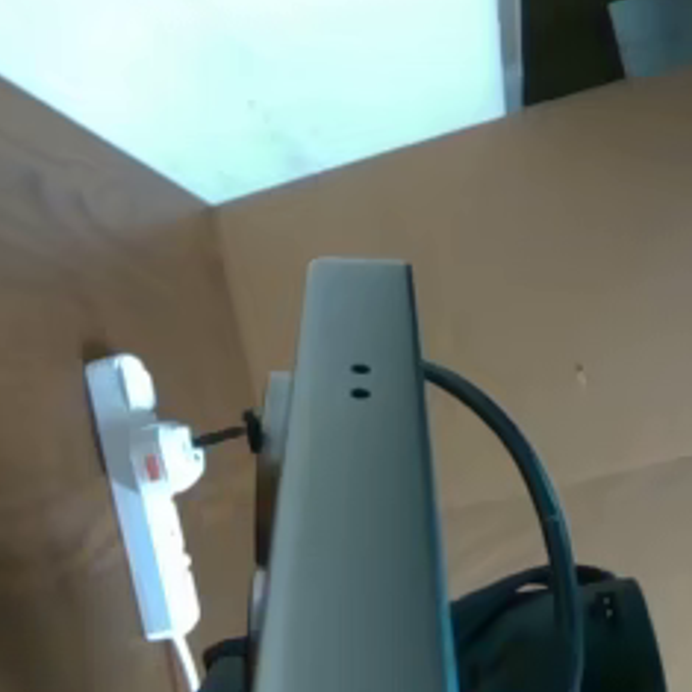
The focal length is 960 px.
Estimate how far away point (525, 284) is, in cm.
102.7
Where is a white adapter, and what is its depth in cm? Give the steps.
Pixel: (151, 454)
Endpoints: (129, 358), (193, 624)
Size in the image = sqrt((193 - 129)^2 + (624 - 358)^2) = 274 px
Real size ≈ 20.3 cm
Distance from the camera = focal length * real size / size in the image = 960 * 20.3 / 274 = 71.1 cm
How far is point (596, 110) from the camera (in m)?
1.012
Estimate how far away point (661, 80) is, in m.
0.997
